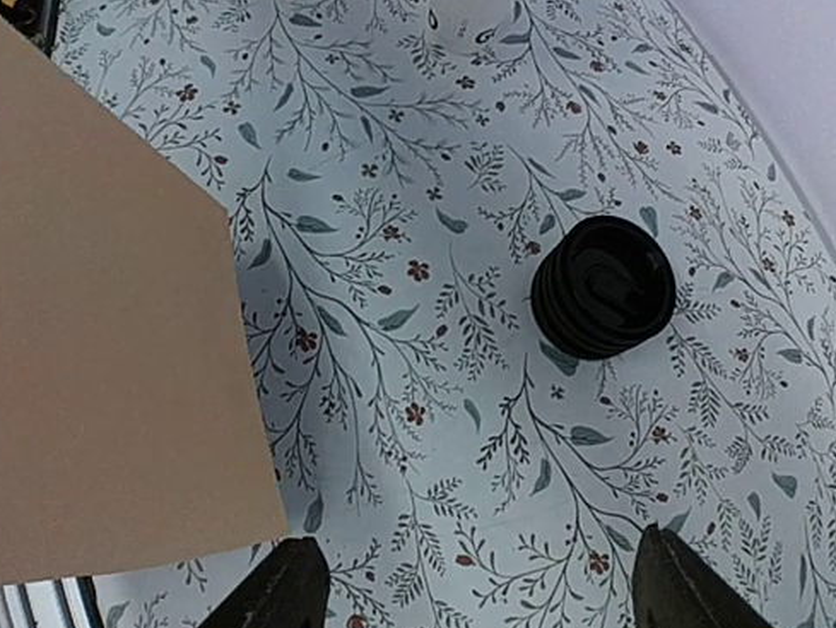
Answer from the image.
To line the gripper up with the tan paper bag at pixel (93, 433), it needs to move 0.147 metres to the left.
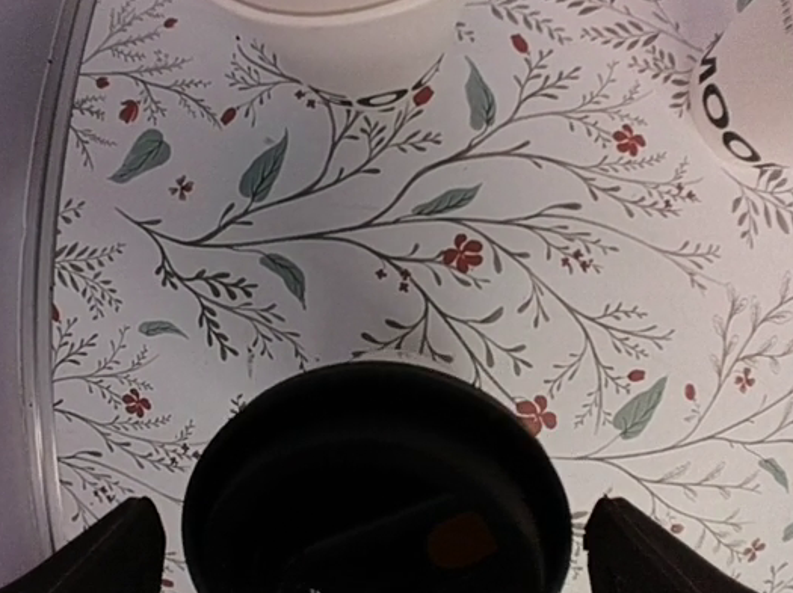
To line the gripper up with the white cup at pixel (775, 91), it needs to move 0.138 metres to the right.
